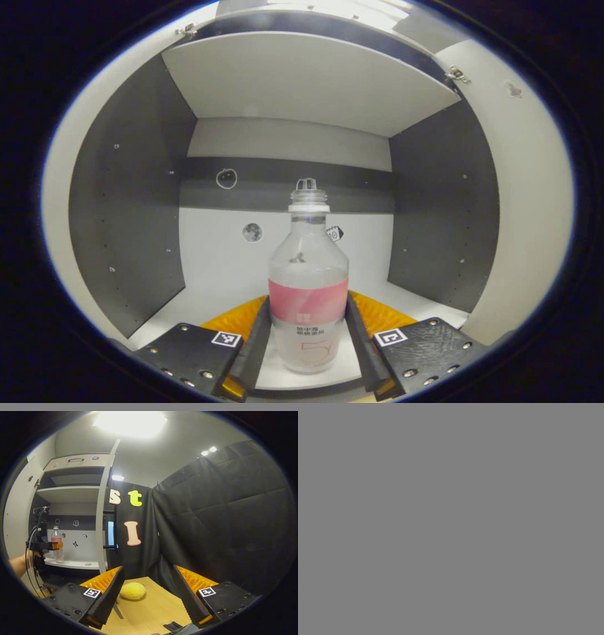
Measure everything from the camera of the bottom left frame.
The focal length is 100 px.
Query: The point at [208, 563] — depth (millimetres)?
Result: 655 millimetres
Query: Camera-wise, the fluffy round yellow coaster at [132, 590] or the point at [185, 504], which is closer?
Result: the fluffy round yellow coaster at [132, 590]
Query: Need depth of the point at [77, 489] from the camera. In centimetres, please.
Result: 43.6 centimetres
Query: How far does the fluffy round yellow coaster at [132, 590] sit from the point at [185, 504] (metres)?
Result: 0.917 metres
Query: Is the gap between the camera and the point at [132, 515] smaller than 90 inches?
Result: yep
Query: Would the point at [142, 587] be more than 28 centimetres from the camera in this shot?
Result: yep
